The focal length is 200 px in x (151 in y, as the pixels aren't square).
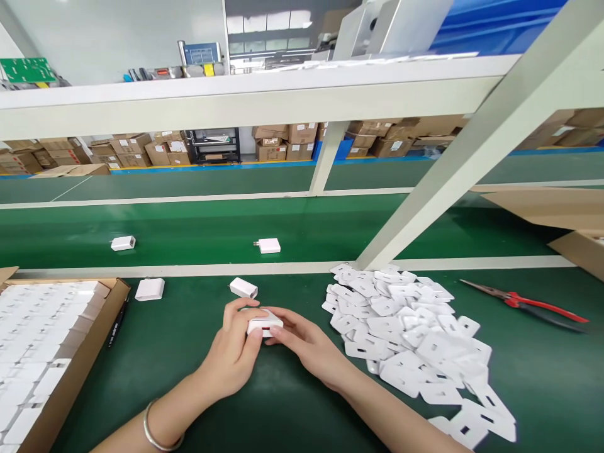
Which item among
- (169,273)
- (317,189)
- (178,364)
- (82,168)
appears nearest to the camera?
(178,364)

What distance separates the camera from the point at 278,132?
9.323ft

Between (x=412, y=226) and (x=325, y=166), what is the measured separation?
437 millimetres

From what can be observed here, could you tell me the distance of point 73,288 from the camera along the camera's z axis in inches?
11.49

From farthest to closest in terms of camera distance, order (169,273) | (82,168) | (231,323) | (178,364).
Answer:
(82,168), (169,273), (178,364), (231,323)

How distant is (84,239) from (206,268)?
0.443m

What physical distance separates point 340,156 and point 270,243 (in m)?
3.151

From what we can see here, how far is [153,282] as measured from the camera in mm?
377

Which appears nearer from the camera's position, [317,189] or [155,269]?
[155,269]

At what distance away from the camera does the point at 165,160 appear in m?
2.707

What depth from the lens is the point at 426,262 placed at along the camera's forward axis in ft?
2.017

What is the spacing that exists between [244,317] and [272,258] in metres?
0.299

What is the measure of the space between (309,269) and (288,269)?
0.051 meters

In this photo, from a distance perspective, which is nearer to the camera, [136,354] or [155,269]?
[136,354]

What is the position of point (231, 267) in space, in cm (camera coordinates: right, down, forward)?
(-17.1, 13.7, 47.3)

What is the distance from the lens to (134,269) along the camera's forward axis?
1.363 feet

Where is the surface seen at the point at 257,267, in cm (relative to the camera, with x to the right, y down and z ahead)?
(-10.9, 13.7, 49.5)

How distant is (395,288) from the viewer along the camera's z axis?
0.494 m

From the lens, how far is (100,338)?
0.268 meters

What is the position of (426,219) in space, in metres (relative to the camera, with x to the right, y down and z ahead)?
(0.190, -0.014, 0.406)

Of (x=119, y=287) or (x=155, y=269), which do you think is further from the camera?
(x=155, y=269)

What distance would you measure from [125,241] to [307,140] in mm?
2863

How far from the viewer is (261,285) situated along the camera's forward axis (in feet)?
1.489
